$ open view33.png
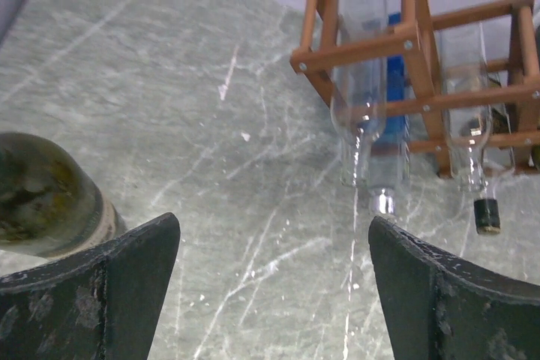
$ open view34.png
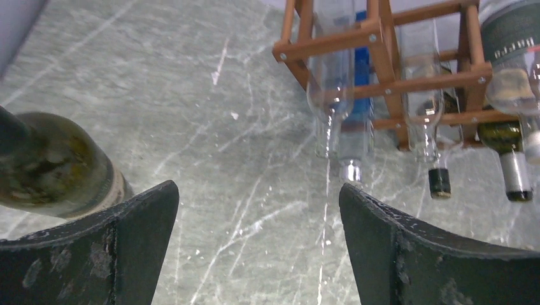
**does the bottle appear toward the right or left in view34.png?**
left

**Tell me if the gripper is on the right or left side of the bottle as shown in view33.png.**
right

